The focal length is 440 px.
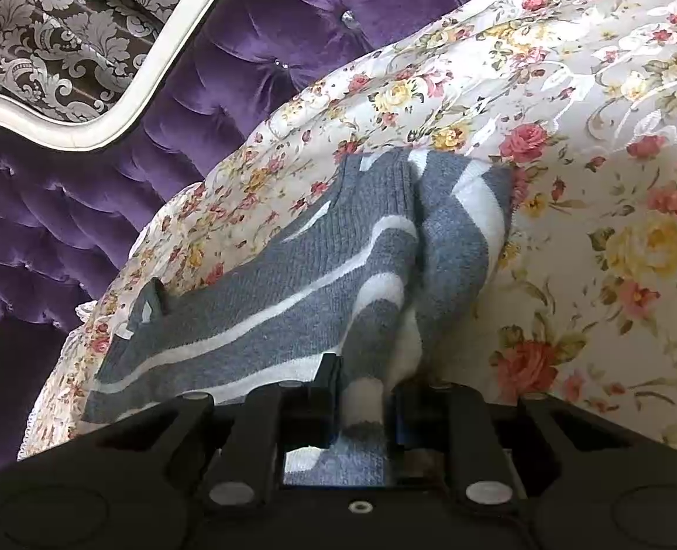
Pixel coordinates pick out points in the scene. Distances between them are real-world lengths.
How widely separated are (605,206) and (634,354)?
0.177ft

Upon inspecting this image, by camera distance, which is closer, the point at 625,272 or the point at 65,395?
the point at 625,272

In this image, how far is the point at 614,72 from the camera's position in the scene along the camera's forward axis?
0.489 ft

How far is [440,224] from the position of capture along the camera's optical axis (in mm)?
154

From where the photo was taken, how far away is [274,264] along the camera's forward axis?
9.34 inches

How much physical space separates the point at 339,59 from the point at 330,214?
0.210 meters

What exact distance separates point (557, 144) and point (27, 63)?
0.663m

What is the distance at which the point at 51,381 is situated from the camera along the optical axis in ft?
2.055

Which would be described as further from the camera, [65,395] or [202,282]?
[65,395]

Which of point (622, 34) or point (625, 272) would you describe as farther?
point (622, 34)

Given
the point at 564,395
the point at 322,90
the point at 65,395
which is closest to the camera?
the point at 564,395

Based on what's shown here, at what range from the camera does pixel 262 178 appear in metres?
0.375

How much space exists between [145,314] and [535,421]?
346 mm

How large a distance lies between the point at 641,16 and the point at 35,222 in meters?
0.822

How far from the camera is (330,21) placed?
34.0 centimetres

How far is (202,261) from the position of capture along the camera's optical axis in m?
0.352

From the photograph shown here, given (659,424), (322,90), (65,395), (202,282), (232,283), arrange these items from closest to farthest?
1. (659,424)
2. (232,283)
3. (202,282)
4. (322,90)
5. (65,395)

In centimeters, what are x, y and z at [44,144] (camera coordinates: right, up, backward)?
(-47.9, 20.6, -56.9)

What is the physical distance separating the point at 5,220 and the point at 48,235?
96 mm

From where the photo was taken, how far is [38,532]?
0.041 metres

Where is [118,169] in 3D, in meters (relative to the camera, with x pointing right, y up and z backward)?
(-0.317, 0.149, -0.559)

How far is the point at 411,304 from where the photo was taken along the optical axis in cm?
13.5

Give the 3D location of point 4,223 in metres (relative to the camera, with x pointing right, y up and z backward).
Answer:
(-0.597, 0.088, -0.609)
